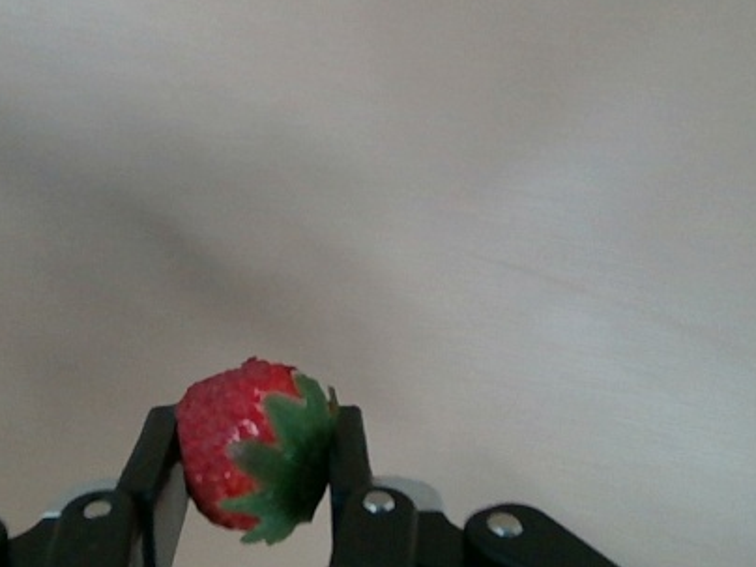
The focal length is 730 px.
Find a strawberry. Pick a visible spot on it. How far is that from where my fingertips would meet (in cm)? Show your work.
Where the fingertips would meet: pixel (256, 446), depth ≈ 16.4 cm
Strawberry: pixel (255, 421), depth ≈ 13.0 cm
Ahead = object depth - fingertip depth = 13.0 - 16.4 = -3.4 cm
Right of the fingertips ≈ 0.2 cm
Down from the fingertips ≈ -1.7 cm
Total distance = √(ahead² + right² + down²) = √((-3.4)² + 0.2² + (-1.7)²) = 3.8 cm
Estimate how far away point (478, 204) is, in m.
0.27
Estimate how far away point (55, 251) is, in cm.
28.0
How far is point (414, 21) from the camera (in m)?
0.27
